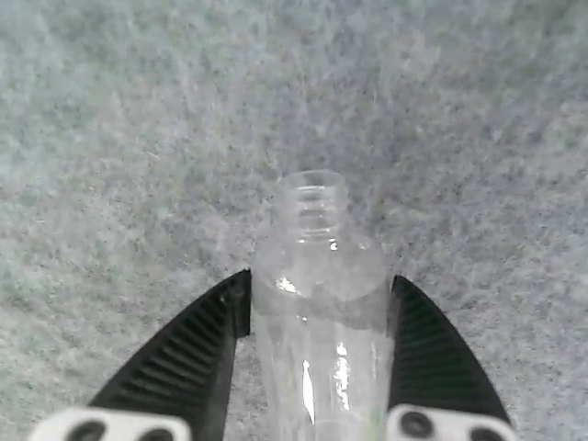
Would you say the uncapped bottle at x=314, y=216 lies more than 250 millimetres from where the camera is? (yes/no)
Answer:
No
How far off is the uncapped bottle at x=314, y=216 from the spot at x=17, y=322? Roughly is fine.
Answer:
128 millimetres
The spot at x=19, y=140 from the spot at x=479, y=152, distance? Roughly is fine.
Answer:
144 millimetres
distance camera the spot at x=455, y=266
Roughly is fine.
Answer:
144 millimetres
